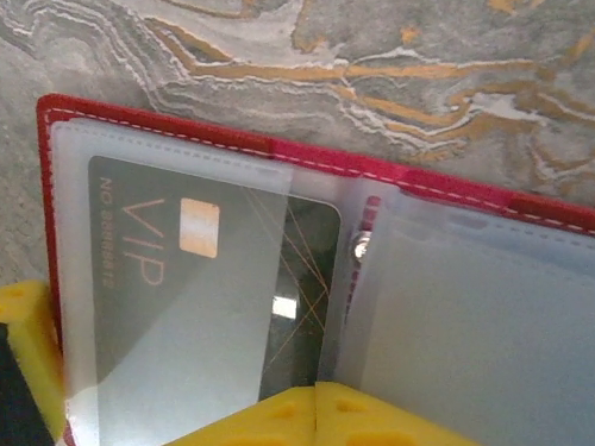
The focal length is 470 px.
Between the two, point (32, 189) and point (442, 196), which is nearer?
point (442, 196)

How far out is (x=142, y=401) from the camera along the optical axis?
4.55 inches

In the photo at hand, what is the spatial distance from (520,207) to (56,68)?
0.106 meters

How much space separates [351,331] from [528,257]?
0.035 meters

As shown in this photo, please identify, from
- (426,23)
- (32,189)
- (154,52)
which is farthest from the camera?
(32,189)

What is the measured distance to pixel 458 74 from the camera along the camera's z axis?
0.074 metres

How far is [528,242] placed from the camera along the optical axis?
0.239 feet

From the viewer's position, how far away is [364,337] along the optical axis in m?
0.089

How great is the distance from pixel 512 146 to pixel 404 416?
0.154 ft

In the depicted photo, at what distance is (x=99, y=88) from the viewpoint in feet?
0.352

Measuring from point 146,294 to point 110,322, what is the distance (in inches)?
0.58

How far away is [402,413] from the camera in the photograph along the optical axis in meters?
0.076

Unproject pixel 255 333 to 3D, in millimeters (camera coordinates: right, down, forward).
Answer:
(-9, 24, 99)

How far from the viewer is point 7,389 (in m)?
0.098

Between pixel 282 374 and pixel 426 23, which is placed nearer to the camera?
pixel 426 23

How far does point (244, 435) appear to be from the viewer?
0.233ft

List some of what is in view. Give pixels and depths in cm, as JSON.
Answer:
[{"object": "card", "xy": [201, 291], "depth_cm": 10.1}, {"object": "wallet", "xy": [166, 125], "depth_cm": 9.7}]

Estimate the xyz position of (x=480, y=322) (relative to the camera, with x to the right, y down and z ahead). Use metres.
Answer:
(0.032, 0.017, 0.079)
